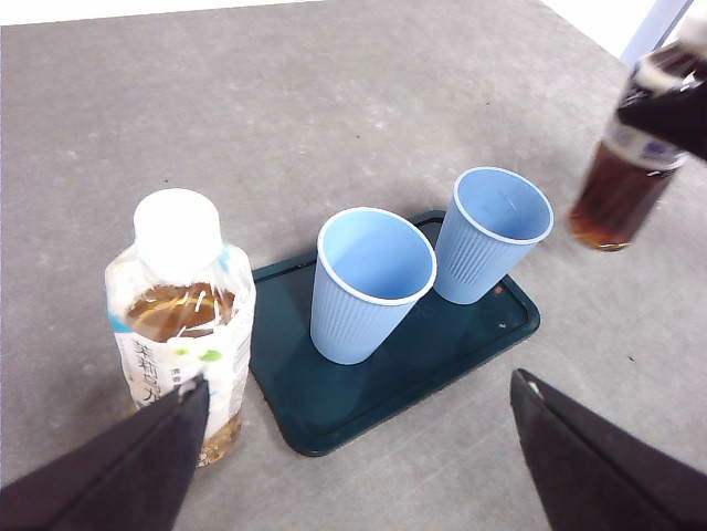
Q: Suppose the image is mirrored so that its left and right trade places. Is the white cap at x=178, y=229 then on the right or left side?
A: right
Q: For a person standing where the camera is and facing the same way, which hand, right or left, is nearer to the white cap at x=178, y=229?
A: left
